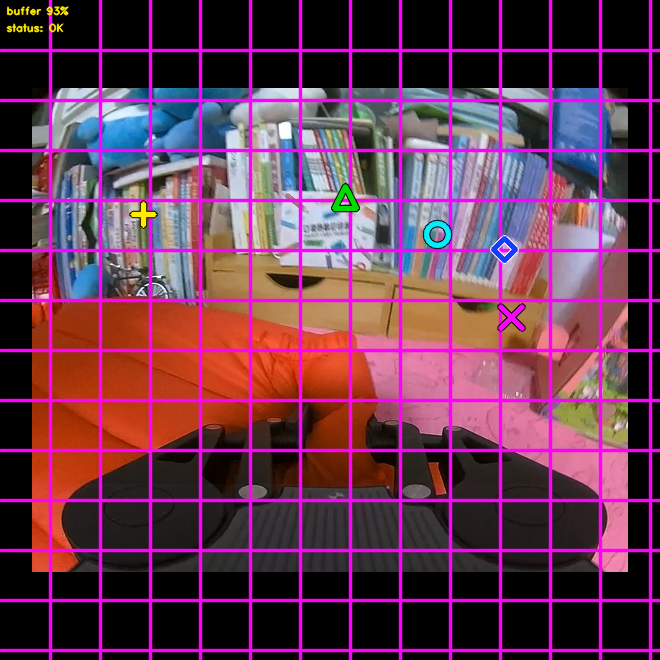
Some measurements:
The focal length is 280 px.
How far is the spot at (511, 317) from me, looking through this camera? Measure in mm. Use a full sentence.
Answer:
The estimated depth of the spot at (511, 317) from the camera is 331 millimeters.
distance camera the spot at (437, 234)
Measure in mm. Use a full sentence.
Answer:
The spot at (437, 234) appears at a camera distance of 321 millimeters.
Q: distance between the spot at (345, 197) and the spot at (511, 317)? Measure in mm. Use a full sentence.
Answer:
The real-world distance between the spot at (345, 197) and the spot at (511, 317) is approximately 271 millimeters.
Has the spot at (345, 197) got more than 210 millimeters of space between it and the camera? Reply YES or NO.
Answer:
YES
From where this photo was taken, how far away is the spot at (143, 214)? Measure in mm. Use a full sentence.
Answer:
Along the camera's viewing axis, the spot at (143, 214) is 335 millimeters out.
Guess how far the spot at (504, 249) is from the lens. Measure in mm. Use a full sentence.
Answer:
The range from the camera to the spot at (504, 249) is 337 millimeters.
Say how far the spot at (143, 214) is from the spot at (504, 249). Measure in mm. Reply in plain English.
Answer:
Straight-line distance, the spot at (143, 214) to the spot at (504, 249): 561 millimeters.
